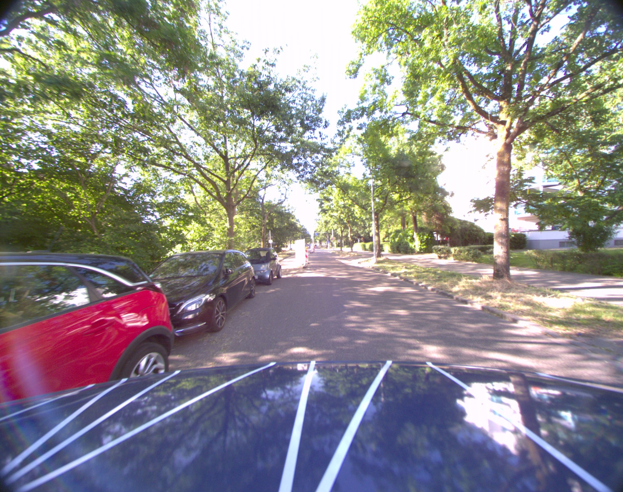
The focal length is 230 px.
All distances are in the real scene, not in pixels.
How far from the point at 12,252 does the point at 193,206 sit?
17.2m

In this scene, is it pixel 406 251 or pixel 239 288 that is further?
pixel 406 251

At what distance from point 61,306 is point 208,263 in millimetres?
3436

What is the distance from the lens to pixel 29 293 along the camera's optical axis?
1.54m

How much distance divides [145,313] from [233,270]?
10.9 feet

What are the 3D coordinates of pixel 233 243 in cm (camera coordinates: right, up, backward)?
(-519, 13, -1507)

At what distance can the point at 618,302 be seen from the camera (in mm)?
5410

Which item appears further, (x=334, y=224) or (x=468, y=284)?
(x=334, y=224)

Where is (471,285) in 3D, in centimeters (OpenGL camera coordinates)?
(532, -132, -741)

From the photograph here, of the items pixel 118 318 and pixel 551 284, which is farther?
pixel 551 284

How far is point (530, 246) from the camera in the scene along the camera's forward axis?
22.4 metres

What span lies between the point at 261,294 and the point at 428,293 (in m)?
5.70

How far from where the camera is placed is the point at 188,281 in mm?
4507

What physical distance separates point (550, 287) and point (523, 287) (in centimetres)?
72

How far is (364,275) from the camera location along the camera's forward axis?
12.4 meters

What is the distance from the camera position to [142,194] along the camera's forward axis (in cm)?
814

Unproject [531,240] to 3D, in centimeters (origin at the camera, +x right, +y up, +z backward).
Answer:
(2203, 49, -2240)

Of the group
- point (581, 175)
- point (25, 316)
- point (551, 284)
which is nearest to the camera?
point (25, 316)

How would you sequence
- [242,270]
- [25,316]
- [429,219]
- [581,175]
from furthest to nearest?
[429,219] > [581,175] > [242,270] > [25,316]

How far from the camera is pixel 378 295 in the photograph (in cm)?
739

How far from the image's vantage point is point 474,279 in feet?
30.8

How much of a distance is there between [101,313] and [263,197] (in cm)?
2877

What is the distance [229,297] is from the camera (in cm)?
489
